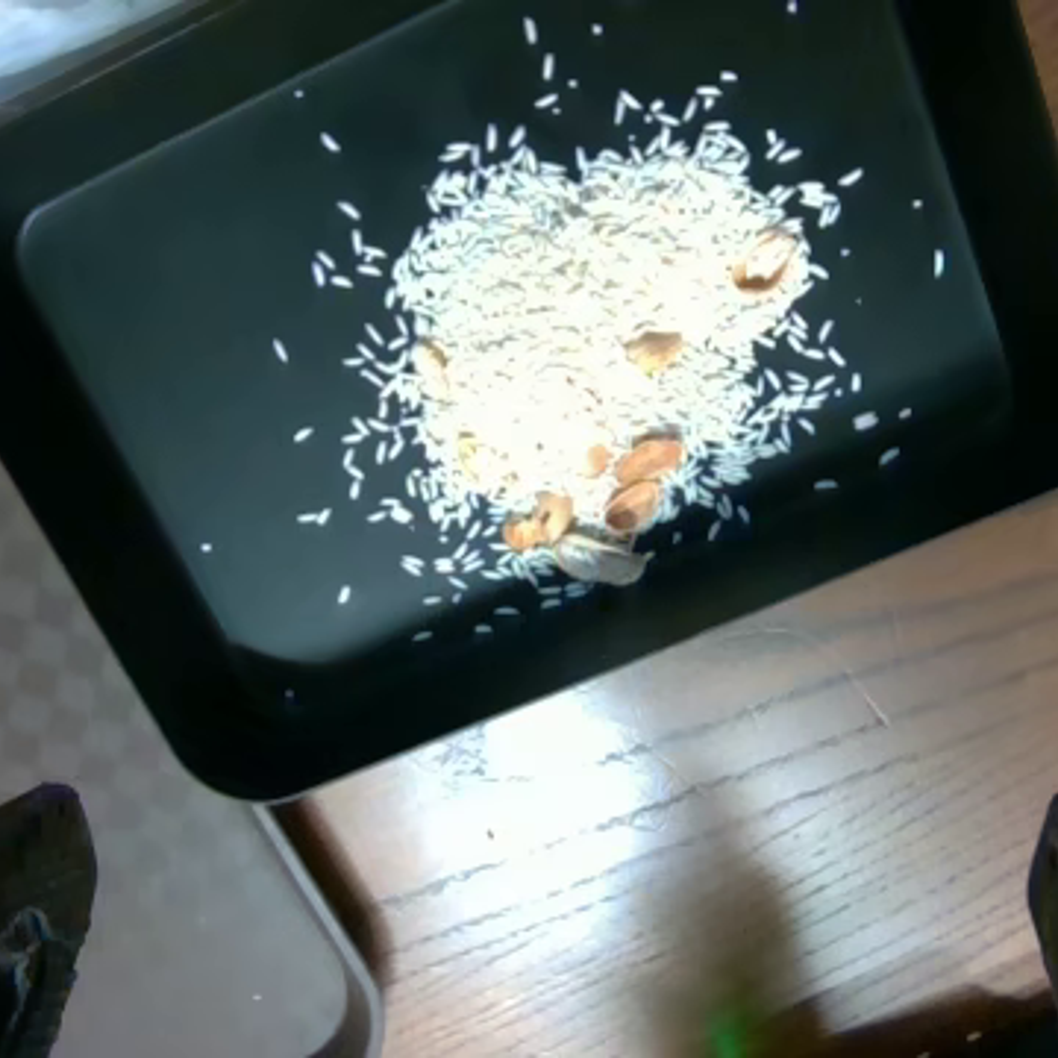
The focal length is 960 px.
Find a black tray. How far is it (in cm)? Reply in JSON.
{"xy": [110, 233], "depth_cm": 26.5}
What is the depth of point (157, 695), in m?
0.267
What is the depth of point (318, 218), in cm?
26.4
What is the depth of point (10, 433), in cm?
24.9
